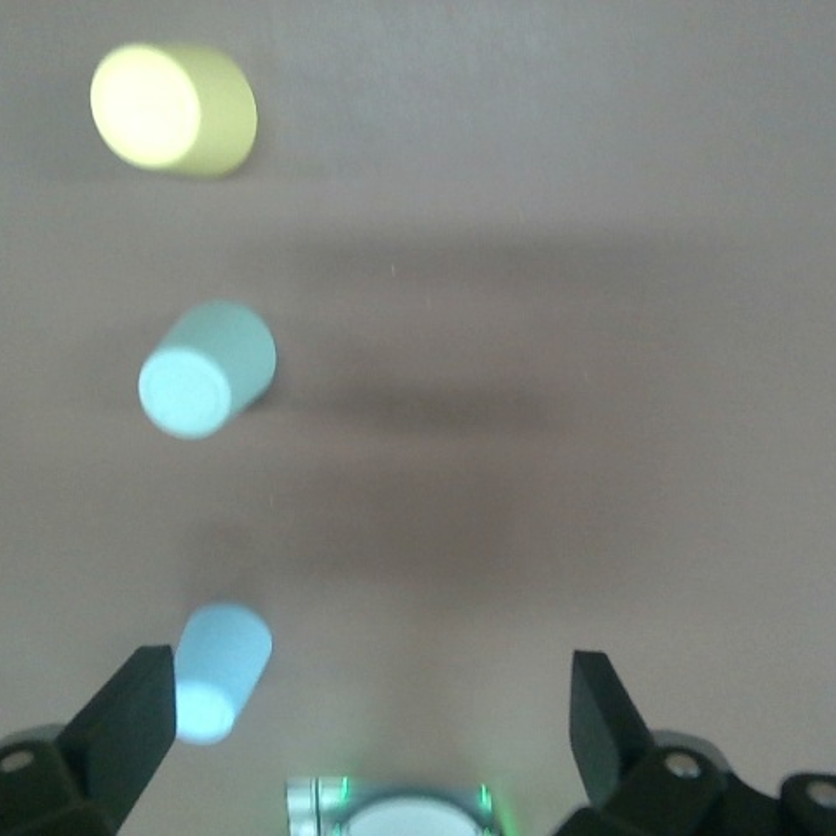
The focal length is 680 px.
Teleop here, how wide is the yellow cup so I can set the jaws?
To fit around the yellow cup, the fingers should spread 64 millimetres.
